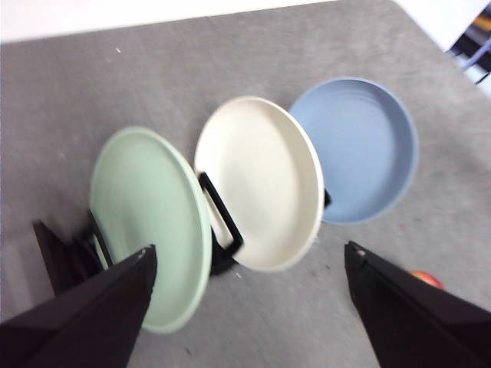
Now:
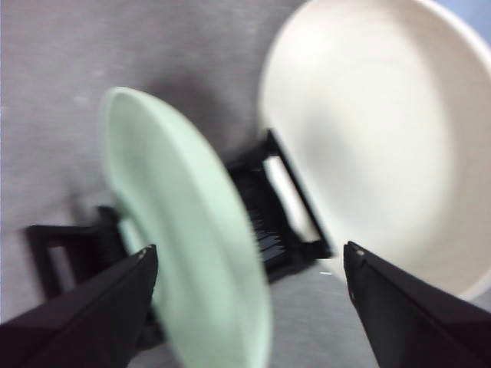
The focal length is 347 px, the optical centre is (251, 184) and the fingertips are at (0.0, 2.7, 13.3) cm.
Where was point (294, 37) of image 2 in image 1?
[216, 123]
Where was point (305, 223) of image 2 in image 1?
[224, 234]
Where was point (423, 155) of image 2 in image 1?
[284, 182]
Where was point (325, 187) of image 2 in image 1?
[235, 211]
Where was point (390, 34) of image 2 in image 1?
[263, 121]
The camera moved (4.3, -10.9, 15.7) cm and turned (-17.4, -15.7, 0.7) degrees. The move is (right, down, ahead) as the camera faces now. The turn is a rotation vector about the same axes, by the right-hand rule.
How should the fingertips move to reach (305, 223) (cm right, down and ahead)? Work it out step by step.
In image 1: (224, 234)
Lens distortion: small
Without the rotation = (224, 234) rotated by (17.4, 15.7, -0.7) degrees = (321, 127)
Shift in y = 127 - 223 = -96 px
Pixels from centre = 127 - 184 = -57 px
Depth = (focal length · move down - pixels from centre · move ahead) / shift = (347 · (-10.9) - (-57) · 15.7) / (-96) = (-3782.3 - (-894.9)) / (-96) = -2887.4 / (-96) = 30.1 cm
Right of the camera = (x - centre x) · depth / focal length = (305 - 251) · 30.1 / 347 = 4.7 cm
Down from the camera = (y - centre y) · depth / focal length = (223 - 184) · 30.1 / 347 = 3.4 cm
Offset = (right, down, depth) - fingertips = (4.7, 3.4, 30.1) - (0.0, 2.7, 13.3) = (4.7, 0.7, 16.8) cm
Between the fingers? no
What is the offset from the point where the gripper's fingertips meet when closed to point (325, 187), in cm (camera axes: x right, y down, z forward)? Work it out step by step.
In image 1: (235, 211)
Lens distortion: small
Without the rotation = (235, 211) rotated by (17.4, 15.7, -0.7) degrees = (333, 102)
Shift in y = 102 - 187 = -85 px
Pixels from centre = 102 - 184 = -82 px
Depth = (focal length · move down - pixels from centre · move ahead) / shift = (347 · (-10.9) - (-82) · 15.7) / (-85) = (-3782.3 - (-1287.4)) / (-85) = -2494.9 / (-85) = 29.4 cm
Right of the camera = (x - centre x) · depth / focal length = (325 - 251) · 29.4 / 347 = 6.3 cm
Down from the camera = (y - centre y) · depth / focal length = (187 - 184) · 29.4 / 347 = 0.3 cm
Offset = (right, down, depth) - fingertips = (6.3, 0.3, 29.4) - (0.0, 2.7, 13.3) = (6.3, -2.4, 16.1) cm
Between the fingers? no
